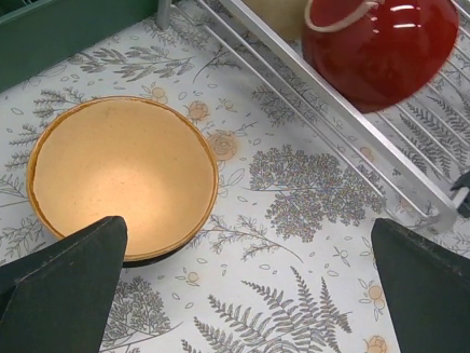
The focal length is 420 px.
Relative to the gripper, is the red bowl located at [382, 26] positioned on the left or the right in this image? right
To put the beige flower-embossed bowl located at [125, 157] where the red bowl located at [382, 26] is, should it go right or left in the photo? right
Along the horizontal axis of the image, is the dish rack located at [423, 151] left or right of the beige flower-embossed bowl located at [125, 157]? right
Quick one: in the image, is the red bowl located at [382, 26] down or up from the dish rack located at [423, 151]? up
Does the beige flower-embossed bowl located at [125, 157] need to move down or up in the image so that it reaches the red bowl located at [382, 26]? up
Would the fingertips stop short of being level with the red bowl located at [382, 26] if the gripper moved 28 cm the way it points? no
